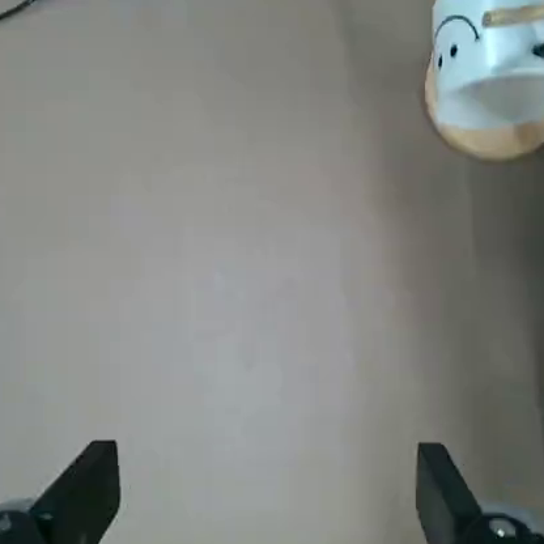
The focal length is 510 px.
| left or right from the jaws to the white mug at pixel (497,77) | Right |
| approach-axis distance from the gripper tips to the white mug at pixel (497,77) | 207 mm |
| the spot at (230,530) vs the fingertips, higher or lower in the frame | Lower |
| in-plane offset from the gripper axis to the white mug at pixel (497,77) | Right by 139 mm, up by 165 mm |
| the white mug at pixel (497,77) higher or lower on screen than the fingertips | Higher |
